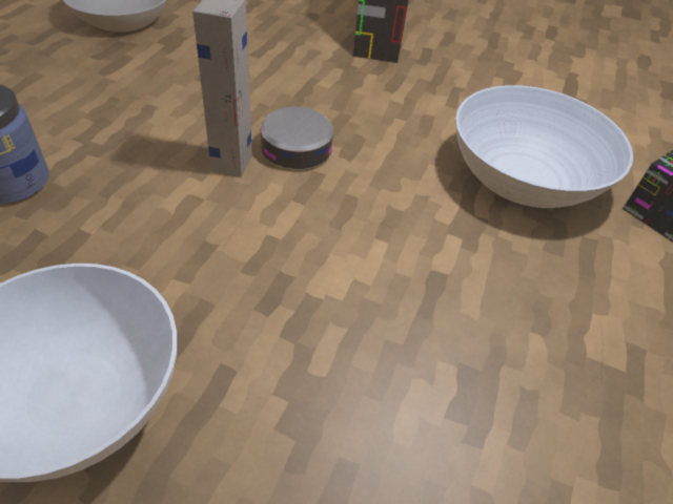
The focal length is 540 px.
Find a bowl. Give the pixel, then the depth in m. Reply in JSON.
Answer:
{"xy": [541, 146], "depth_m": 0.680}

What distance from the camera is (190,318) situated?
1.580 ft

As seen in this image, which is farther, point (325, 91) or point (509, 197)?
point (325, 91)

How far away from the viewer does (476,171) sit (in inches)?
23.11

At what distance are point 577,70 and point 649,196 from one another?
1.096 feet

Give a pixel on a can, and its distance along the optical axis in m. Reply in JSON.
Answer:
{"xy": [297, 138], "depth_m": 0.614}

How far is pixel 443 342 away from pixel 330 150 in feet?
0.899

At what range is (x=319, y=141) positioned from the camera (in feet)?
2.011

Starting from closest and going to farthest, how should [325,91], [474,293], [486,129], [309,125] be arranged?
[474,293] < [309,125] < [486,129] < [325,91]

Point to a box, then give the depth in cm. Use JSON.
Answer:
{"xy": [224, 83], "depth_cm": 52.8}

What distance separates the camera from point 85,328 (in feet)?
1.483

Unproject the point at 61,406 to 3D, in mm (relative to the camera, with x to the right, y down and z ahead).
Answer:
(-210, 118, 414)

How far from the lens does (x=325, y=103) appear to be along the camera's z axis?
0.728m

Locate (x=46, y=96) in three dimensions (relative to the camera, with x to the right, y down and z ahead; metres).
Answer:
(-0.367, -0.198, 0.689)

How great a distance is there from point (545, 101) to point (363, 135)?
22.8cm

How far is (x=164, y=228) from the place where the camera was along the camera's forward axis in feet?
1.811

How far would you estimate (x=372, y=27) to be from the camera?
0.782 metres

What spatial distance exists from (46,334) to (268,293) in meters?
0.187

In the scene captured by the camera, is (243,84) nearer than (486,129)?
Yes

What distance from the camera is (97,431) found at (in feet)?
1.321
